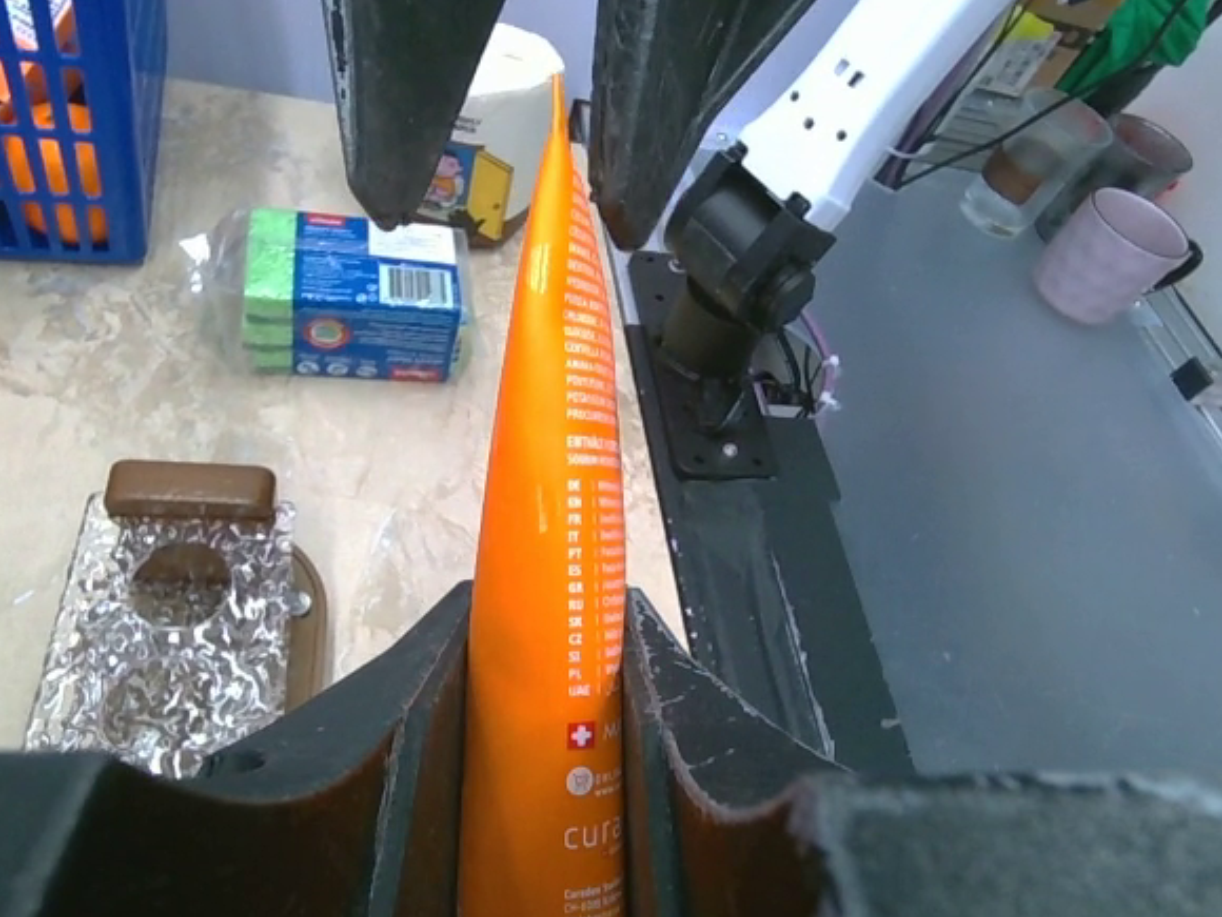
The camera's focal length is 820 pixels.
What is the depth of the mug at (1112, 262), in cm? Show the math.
Actual size: about 8.8 cm
Endpoints: (1070, 220), (1143, 293)
Size in the image = sqrt((1143 - 1070)^2 + (293 - 220)^2) = 103 px
Distance = focal length * actual size / size in the image = 820 * 8.8 / 103 = 70.1 cm
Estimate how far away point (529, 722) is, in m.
0.099
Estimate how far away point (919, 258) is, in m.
0.720
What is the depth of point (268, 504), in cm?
32.1
